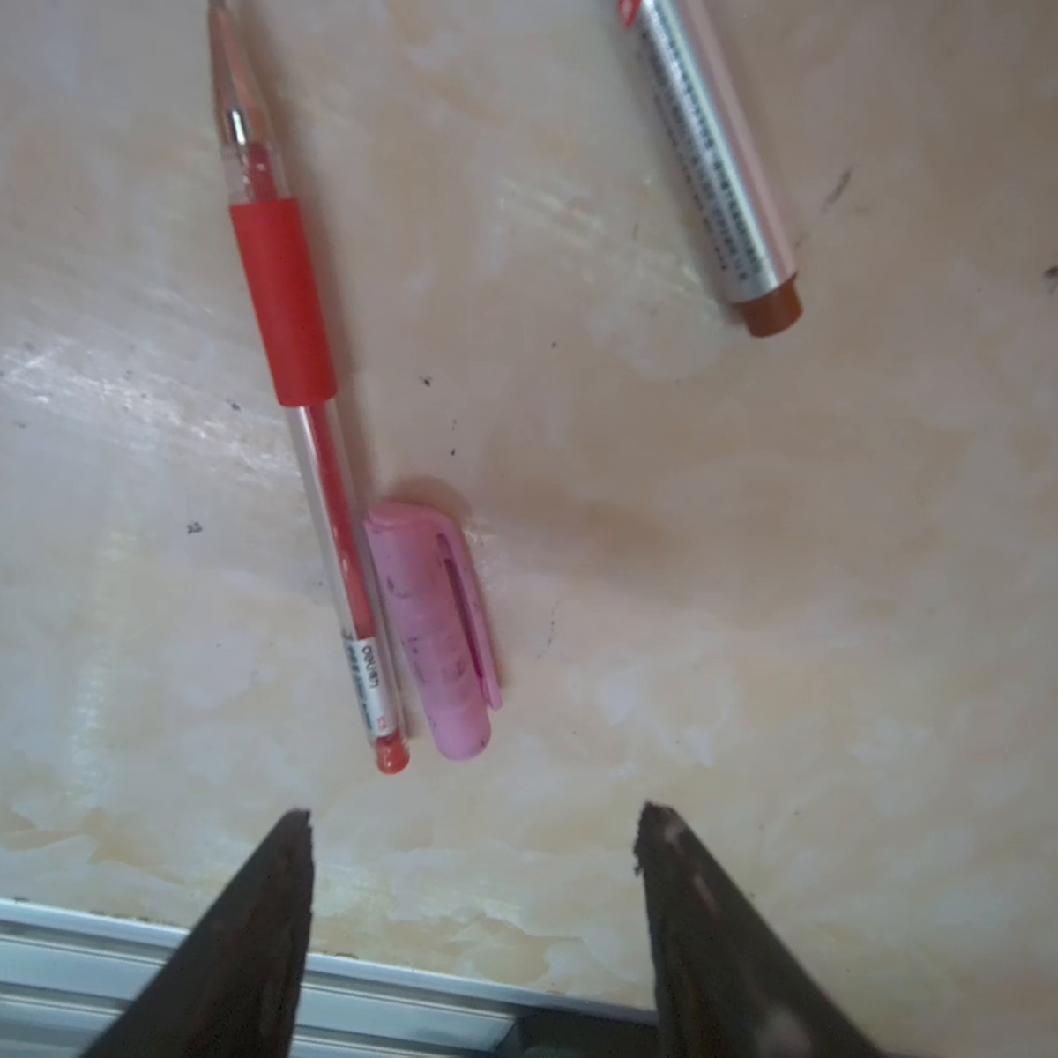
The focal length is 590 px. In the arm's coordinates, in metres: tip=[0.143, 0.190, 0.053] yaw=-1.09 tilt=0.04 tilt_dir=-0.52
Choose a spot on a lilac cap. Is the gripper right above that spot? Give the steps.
Lilac cap: at (437, 631)
Going straight down, the gripper lands at: (463, 681)
Offset right in the image ≈ -0.005 m
Offset up in the image ≈ 0.012 m
Image right, in the arm's axes = (cos(yaw), sin(yaw)) = (cos(-1.09), sin(-1.09)) = (0.462, -0.887)
Image up, in the arm's axes = (-sin(yaw), cos(yaw)) = (0.887, 0.462)
Move = offset right × image right + offset up × image up = -0.005 × (0.462, -0.887) + 0.012 × (0.887, 0.462) = (0.008, 0.010) m
New position = tip + move = (0.143, 0.190) + (0.008, 0.010) = (0.151, 0.200) m
Length of the move = √(0.008² + 0.010²) = 0.013 m
Lined up (within 0.02 m)? 0.013 < 0.02, so yes
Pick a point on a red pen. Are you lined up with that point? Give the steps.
Red pen: at (298, 367)
Going straight down, the gripper lands at: (463, 681)
Offset right in the image ≈ -0.027 m
Offset up in the image ≈ 0.063 m
Image right, in the arm's axes = (cos(yaw), sin(yaw)) = (cos(-1.09), sin(-1.09)) = (0.462, -0.887)
Image up, in the arm's axes = (-sin(yaw), cos(yaw)) = (0.887, 0.462)
Move = offset right × image right + offset up × image up = -0.027 × (0.462, -0.887) + 0.063 × (0.887, 0.462) = (0.043, 0.053) m
New position = tip + move = (0.143, 0.190) + (0.043, 0.053) = (0.186, 0.243) m
Length of the move = √(0.043² + 0.053²) = 0.068 m
Lined up (within 0.02 m)? 0.068 ≥ 0.02, so no
